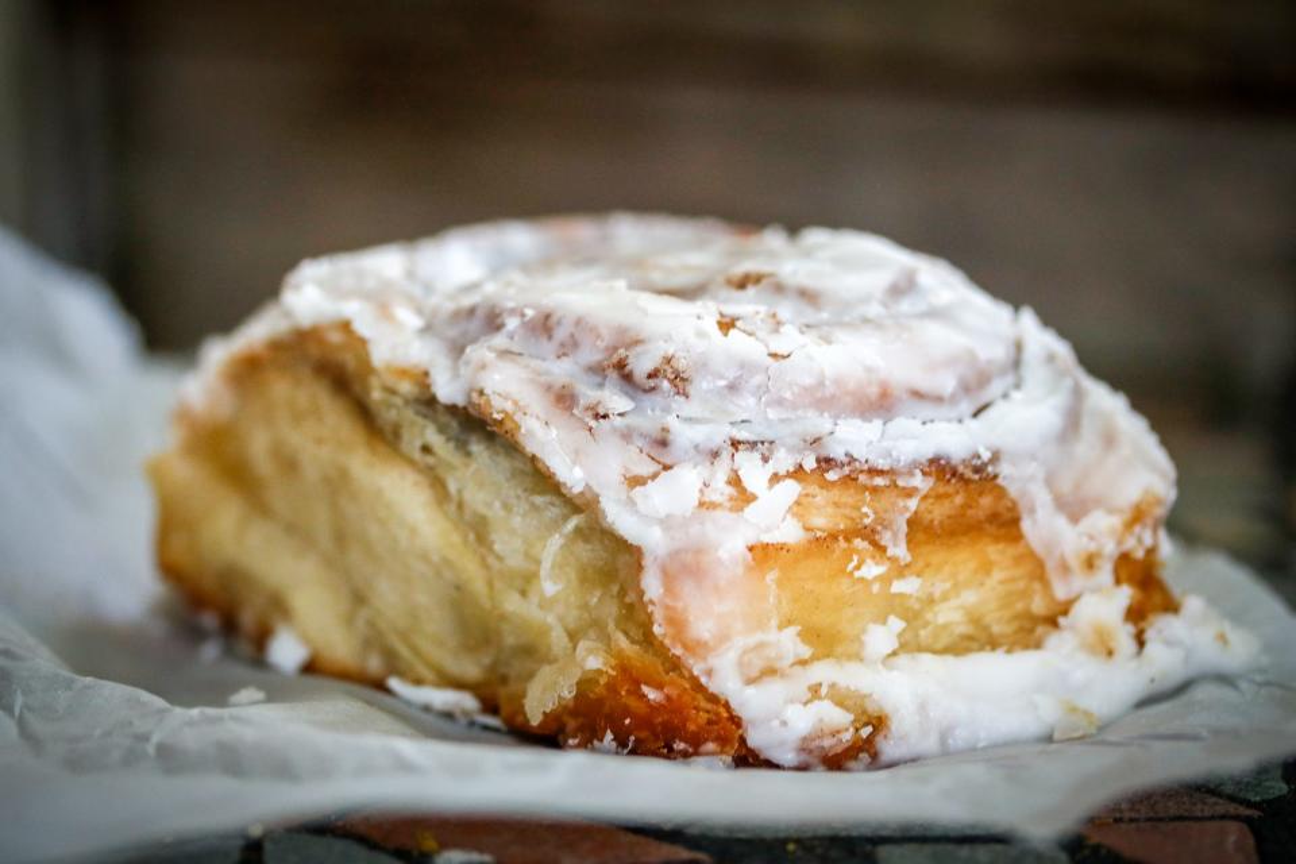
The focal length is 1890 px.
Q: Tell me the distance from the viewpoint to the cinnamon roll. (in inches) Answer in JSON.
A: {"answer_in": 7.0}
Q: How far from the camera would you say the point at (x=567, y=645) is? (in inches) Answer in JSON.
A: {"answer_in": 7.4}
Q: How far does the point at (x=852, y=461) lie from the point of view of this shot? (in inches) Answer in JSON.
A: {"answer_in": 7.2}
Q: Estimate, in the real 3D scene, the distance from the cinnamon roll at (x=685, y=490) to the point at (x=567, y=645). (in inches) Answer in JSON.
A: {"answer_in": 0.9}
Q: From where this photo was taken, how far away is the point at (x=1053, y=408)? (in inches) Answer in JSON.
A: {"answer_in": 7.7}
Q: How much distance lies between the point at (x=852, y=461) and the point at (x=540, y=353), point to point? (in inches) Answer in JSON.
A: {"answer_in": 1.3}
Q: Checking: how far is the point at (x=540, y=353) from my camera right now? (in inches) Answer in JSON.
A: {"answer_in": 7.4}
